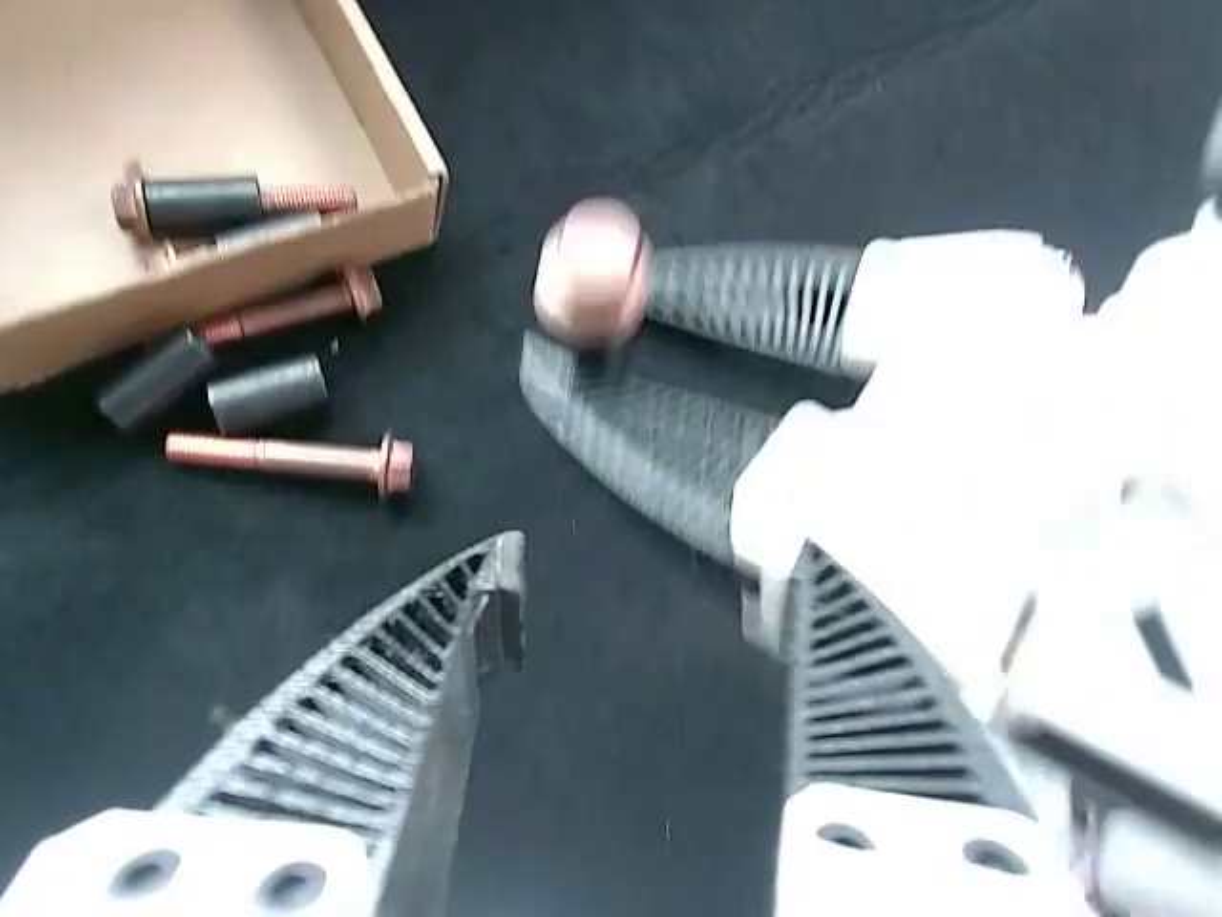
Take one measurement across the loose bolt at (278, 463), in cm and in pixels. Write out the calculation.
Real size ≈ 8.4 cm
Opposite edges: (168, 462), (411, 466)
Size in pixels = √((411 - 168)² + (466 - 462)²) = 243 px
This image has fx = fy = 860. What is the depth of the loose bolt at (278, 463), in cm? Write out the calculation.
Depth = focal length × real size / size in pixels = 860 × 8.4 / 243 = 29.7 cm
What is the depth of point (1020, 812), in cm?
8.1
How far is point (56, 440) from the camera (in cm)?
30.1
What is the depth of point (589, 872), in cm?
25.9
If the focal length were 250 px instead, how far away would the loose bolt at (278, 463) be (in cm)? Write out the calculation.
Depth = focal length × real size / size in pixels = 250 × 8.4 / 243 = 8.6 cm
